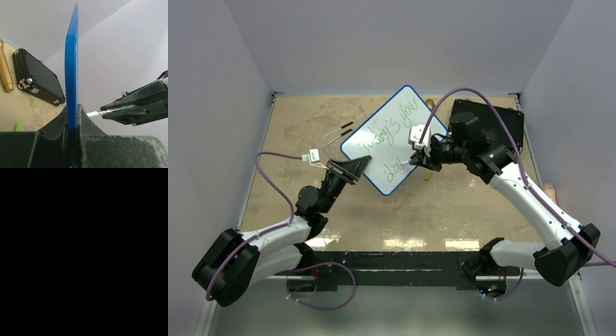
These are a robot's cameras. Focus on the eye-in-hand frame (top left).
Tell me the distance between the point at (161,62) and the gold microphone at (1,61). Give it in inches. Format: JSON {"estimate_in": 31.4}
Say how far the point at (36,93) is from the point at (112,6). Give it in inches. Format: JSON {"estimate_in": 27.4}
Of the gold microphone at (1,61) and the point at (112,6), which has the smaller depth? Format: JSON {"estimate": "gold microphone at (1,61)"}
How far away does the point at (36,93) sit from the point where this was shot in inches? Format: JSON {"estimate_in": 22.9}
What's the camera's distance to the point at (159,89) in inches? Format: JSON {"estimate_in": 10.0}
How much more remote from the camera is the point at (60,65) than the point at (25,105) in inches? Format: JSON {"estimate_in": 17.2}
Range to the point at (161,62) in inches? Format: JSON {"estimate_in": 30.6}
